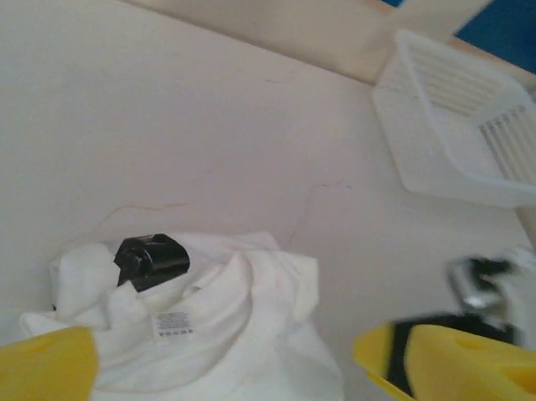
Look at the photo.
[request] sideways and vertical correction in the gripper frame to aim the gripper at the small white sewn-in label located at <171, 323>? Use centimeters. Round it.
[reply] 5 to the left, 12 down
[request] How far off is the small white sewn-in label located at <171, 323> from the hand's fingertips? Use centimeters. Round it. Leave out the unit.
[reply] 18
